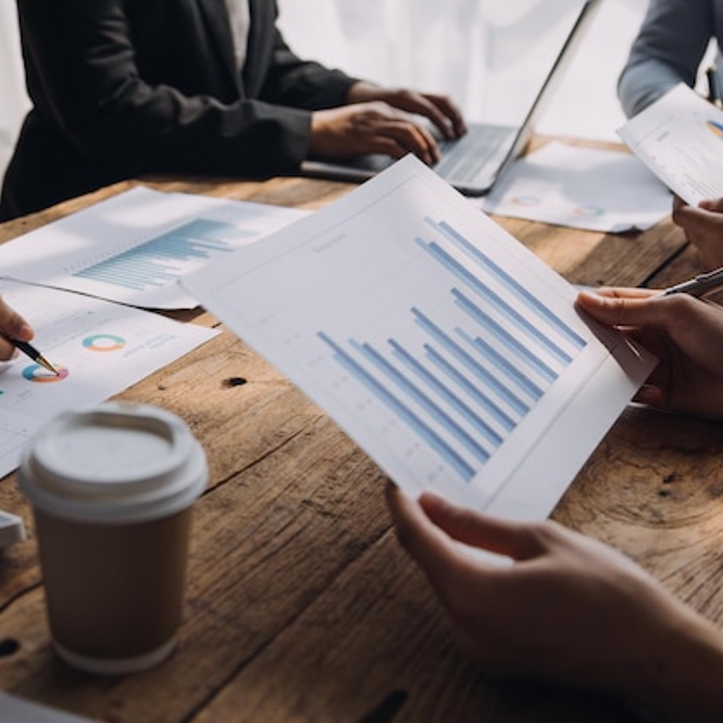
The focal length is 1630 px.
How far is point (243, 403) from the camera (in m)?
1.000
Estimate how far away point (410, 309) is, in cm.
86.8
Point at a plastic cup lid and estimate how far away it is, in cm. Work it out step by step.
Location: (113, 463)
Edge pixels: (19, 468), (205, 460)
Span in the image = √((205 - 19)² + (468 - 460)²) = 186 px
True span ≈ 8.0 cm
Depth = focal length · true span / span in the image = 1630 · 8.0 / 186 = 70.1 cm
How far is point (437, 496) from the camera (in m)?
0.780
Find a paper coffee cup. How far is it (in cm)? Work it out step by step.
Location: (113, 531)
Edge pixels: (113, 403), (113, 673)
Span in the image = 673 - 403 = 270 px
True span ≈ 11.9 cm
Depth = focal length · true span / span in the image = 1630 · 11.9 / 270 = 71.8 cm
